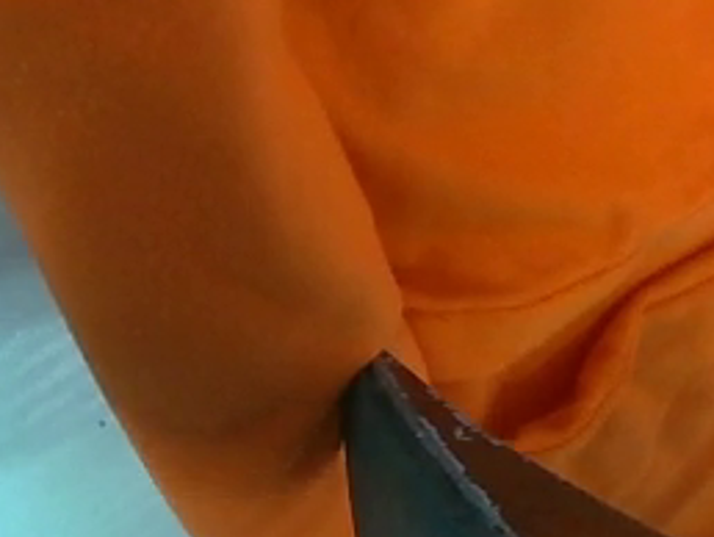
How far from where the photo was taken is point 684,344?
8.08 inches

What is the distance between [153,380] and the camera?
139 mm

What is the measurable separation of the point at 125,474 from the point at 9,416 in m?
0.025

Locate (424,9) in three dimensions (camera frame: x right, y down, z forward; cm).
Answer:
(0.9, -3.4, 14.5)

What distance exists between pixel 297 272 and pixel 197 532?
0.045 metres

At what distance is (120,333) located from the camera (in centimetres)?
13.4

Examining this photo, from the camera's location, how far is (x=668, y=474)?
22.6 centimetres

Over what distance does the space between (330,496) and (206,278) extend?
0.044m

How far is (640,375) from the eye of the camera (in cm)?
20.6

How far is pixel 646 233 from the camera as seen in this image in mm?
181

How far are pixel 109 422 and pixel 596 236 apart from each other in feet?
0.270

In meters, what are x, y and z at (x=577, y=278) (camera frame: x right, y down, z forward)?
(0.034, 0.001, 0.178)

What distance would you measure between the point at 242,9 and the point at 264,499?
0.070 m

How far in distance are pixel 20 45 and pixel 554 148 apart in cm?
8.4

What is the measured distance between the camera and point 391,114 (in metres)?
0.152

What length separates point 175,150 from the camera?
12.5 centimetres

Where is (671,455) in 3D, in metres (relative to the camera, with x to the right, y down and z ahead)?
(0.060, 0.036, 0.223)

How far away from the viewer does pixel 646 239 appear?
18.2cm
